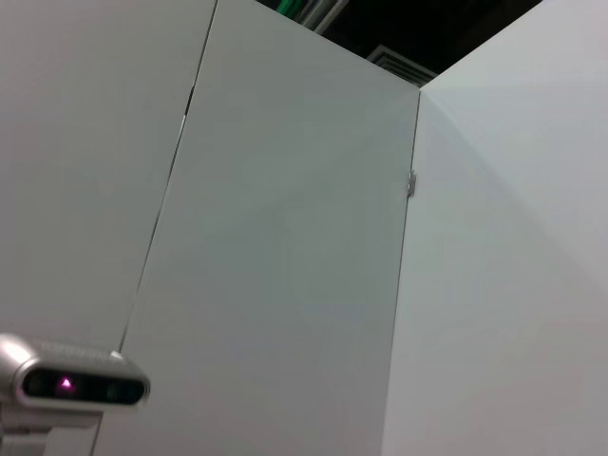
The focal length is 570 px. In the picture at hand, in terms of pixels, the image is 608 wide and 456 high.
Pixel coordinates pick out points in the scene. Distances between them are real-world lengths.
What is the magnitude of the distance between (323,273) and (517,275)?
280 mm

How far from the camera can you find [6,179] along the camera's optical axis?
66.8cm

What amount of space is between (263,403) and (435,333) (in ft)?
0.887

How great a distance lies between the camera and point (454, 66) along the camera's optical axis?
1.023m

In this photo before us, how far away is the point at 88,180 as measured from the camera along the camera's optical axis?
0.714 metres

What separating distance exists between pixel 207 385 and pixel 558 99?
59.2cm

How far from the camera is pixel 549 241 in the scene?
2.342ft

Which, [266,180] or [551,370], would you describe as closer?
[551,370]

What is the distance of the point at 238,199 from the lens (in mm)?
823

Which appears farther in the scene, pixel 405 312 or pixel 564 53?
pixel 405 312

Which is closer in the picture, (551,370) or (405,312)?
(551,370)

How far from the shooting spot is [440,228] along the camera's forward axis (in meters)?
0.917

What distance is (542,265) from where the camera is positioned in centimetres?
71.1

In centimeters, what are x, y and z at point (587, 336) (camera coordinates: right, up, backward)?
(29.8, -11.5, -62.6)

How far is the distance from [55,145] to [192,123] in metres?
0.184

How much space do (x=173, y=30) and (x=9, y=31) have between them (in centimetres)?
21.3

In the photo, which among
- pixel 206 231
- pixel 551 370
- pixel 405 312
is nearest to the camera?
pixel 551 370

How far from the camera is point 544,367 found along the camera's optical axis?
0.662 m

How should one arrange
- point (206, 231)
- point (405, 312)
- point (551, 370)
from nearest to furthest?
point (551, 370), point (206, 231), point (405, 312)

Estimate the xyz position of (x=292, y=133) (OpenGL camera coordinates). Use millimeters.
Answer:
(-29, 151, -902)

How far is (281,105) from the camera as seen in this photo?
90.1cm

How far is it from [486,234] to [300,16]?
6.318 ft

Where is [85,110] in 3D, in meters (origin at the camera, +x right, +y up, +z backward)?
(-0.283, 0.150, -0.732)
